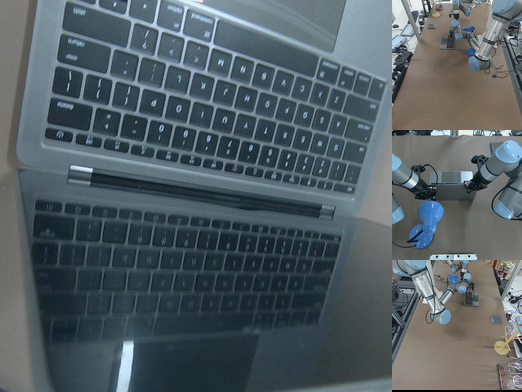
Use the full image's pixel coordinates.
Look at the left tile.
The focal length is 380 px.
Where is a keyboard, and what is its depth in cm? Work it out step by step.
Position in the image: (205, 107)
Edges: (202, 170), (228, 21)
Size in pixels = √((228 - 202)² + (170 - 21)²) = 151 px
True size ≈ 10.4 cm
Distance = focal length · true size / size in pixels = 380 · 10.4 / 151 = 26.2 cm
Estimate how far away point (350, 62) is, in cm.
30.7
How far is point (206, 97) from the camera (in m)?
0.27
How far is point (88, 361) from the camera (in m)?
0.14
